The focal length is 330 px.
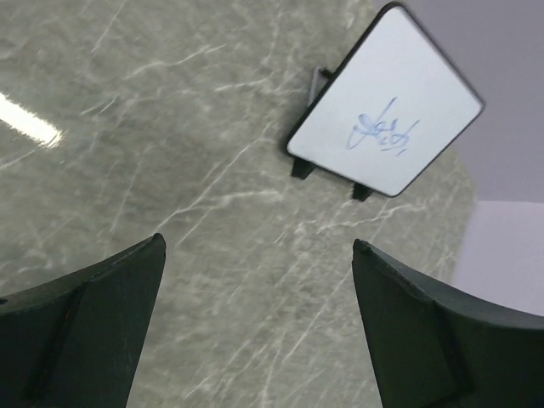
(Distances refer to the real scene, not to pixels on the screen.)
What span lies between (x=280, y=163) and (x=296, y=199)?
0.193 feet

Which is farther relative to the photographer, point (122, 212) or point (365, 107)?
point (365, 107)

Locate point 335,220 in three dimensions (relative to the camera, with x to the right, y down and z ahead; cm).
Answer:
(10.6, 2.4, 54.6)

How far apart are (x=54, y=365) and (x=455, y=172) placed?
0.932 m

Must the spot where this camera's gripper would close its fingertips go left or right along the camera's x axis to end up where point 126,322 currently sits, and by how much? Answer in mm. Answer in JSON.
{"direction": "left", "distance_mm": 43}

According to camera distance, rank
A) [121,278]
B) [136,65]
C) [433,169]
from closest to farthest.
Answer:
[121,278] < [136,65] < [433,169]

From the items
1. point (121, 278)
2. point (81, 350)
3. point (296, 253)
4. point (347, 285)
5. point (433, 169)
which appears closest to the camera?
point (81, 350)

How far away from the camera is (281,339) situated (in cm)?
48.7

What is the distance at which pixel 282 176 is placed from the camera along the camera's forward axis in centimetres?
46.5

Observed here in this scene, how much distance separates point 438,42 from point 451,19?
0.048 metres

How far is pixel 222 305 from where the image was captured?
0.416 m

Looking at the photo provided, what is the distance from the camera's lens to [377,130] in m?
0.471

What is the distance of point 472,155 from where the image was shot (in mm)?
825

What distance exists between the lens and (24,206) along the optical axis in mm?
281

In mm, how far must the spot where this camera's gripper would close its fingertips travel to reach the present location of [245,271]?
296

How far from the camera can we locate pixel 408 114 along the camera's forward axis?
0.471 m

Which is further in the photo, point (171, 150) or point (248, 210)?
point (248, 210)

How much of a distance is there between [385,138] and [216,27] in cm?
27.6

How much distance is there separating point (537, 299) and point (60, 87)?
99.1 centimetres

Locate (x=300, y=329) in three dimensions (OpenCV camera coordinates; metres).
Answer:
(0.046, 0.190, 0.511)

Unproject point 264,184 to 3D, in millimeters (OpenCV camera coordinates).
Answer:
(-8, -30, 446)

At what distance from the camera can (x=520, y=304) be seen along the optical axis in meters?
0.781

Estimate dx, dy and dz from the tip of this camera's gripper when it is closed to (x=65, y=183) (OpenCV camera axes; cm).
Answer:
(-18.1, -3.9, 15.0)

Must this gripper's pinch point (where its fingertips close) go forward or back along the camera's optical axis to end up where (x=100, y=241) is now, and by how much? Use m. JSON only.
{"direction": "forward", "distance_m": 0.172}

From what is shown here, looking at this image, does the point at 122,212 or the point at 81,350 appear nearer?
the point at 81,350

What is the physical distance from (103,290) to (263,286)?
0.373m

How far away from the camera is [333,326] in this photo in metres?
0.561
